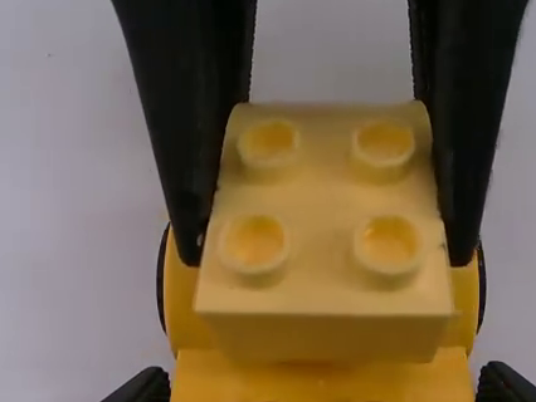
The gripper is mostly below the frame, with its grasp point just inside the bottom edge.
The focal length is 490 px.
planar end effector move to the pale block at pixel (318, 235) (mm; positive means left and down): 1, -39
